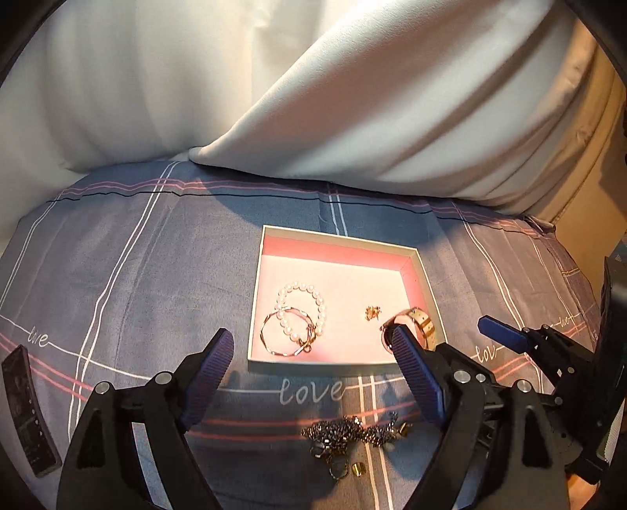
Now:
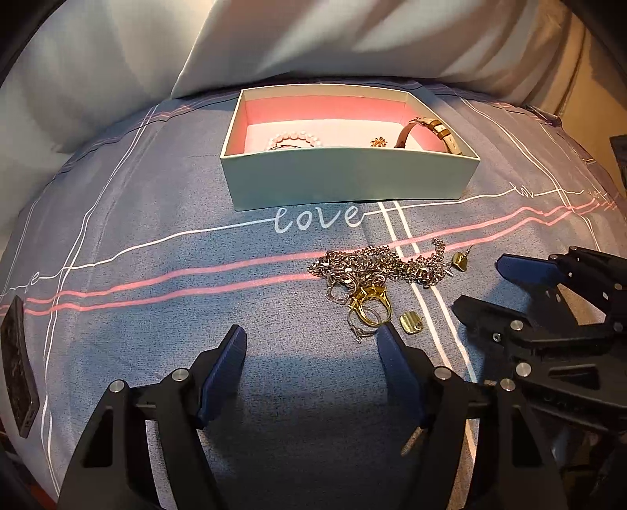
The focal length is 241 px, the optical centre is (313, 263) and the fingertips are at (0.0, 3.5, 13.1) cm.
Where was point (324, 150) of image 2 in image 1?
[324, 365]
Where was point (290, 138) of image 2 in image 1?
[300, 289]
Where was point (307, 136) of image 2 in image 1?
[314, 292]
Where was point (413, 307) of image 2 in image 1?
[362, 459]
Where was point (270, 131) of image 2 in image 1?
[282, 271]
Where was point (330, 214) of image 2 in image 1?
[321, 389]
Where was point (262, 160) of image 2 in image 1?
[280, 364]
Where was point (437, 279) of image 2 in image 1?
[384, 442]
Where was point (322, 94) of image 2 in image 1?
[336, 243]
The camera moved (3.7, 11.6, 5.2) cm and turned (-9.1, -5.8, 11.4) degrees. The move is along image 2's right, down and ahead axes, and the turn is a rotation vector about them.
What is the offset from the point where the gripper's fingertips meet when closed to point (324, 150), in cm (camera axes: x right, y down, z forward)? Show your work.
Match in image 1: (324, 365)
Lens distortion: too large to triangulate
Depth: about 13.7 cm
Right of the camera: about 0.7 cm
Down from the camera: about -7.0 cm
Offset = (right, down, depth) - fingertips = (0.7, -7.0, 13.7) - (0.0, 3.5, 13.1) = (0.7, -10.5, 0.6) cm
Would the fingertips close on that exact spot? no
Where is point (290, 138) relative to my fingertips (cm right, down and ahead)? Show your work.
Match in image 1: (300, 289)
Lens distortion: too large to triangulate
Depth: about 22.8 cm
Right of the camera: about -2.4 cm
Down from the camera: about -13.1 cm
Offset = (right, down, depth) - fingertips = (-2.4, -13.1, 22.8) - (0.0, 3.5, 13.1) = (-2.4, -16.6, 9.7) cm
Would the fingertips close on that exact spot? no
